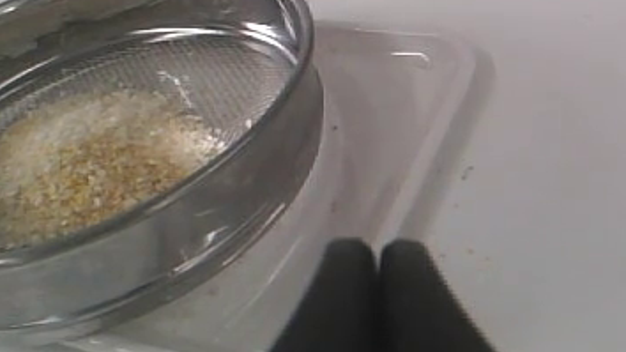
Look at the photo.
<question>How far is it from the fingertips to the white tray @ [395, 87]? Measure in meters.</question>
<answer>0.299 m in a straight line.</answer>
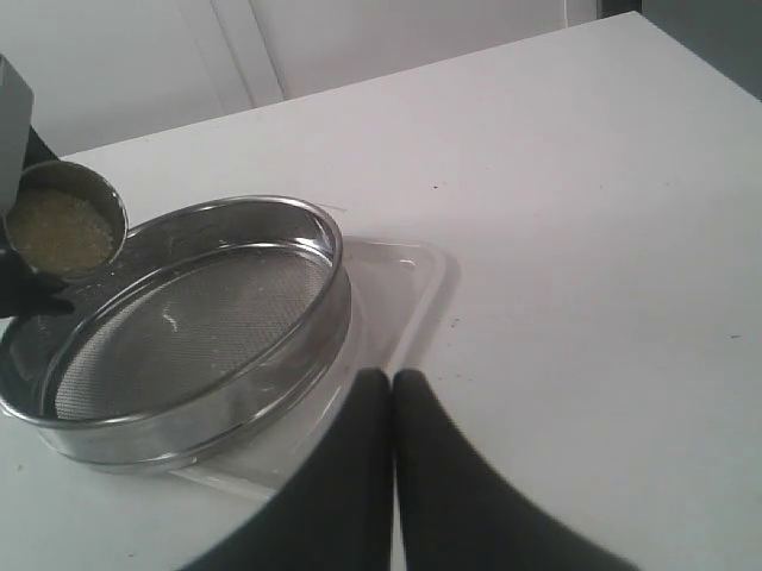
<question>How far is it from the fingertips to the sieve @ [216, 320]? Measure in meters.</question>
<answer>0.308 m in a straight line.</answer>
